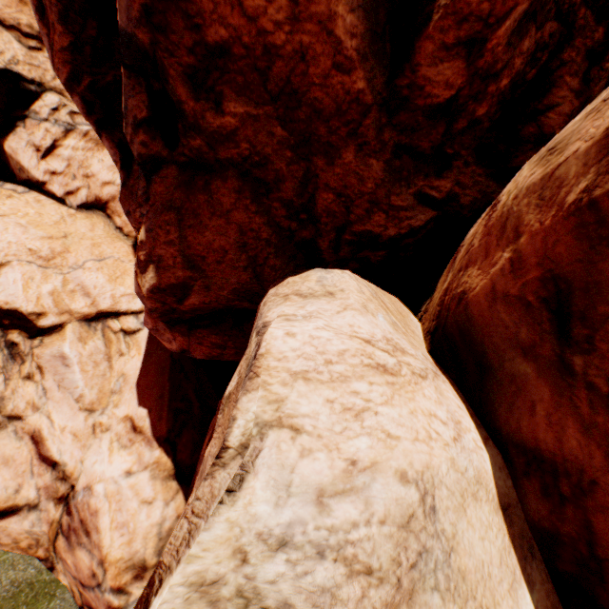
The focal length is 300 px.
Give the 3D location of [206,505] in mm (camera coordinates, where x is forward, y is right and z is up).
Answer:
(1918, -614, -1268)

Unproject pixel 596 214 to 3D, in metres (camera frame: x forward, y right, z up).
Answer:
(1.90, 1.82, 0.56)

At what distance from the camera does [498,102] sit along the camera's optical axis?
4340 mm

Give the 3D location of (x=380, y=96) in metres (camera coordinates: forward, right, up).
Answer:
(3.83, 0.95, 2.62)

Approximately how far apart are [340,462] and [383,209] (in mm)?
3967

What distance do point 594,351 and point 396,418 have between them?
55.8 inches

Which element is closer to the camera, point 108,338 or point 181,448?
point 181,448

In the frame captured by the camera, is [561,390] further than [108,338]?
No

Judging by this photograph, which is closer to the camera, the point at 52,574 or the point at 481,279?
the point at 481,279

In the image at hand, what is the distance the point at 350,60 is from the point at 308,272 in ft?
7.84

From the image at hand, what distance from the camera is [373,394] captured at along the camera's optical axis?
7.75 feet

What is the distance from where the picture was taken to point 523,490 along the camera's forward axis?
2775 millimetres

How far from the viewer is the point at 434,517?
1951mm

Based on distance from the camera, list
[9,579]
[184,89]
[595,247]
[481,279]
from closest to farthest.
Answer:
[595,247], [481,279], [184,89], [9,579]

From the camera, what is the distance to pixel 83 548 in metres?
8.58

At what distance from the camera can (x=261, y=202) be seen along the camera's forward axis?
4891 millimetres

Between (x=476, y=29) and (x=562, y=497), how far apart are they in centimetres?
465

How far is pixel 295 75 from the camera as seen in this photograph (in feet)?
11.2

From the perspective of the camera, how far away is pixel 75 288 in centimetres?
1235

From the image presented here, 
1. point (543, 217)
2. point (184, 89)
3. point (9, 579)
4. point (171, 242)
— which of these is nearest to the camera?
point (543, 217)

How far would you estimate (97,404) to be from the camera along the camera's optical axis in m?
10.6

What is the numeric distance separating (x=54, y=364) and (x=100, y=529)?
5926 mm

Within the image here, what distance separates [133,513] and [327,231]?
30.8 feet
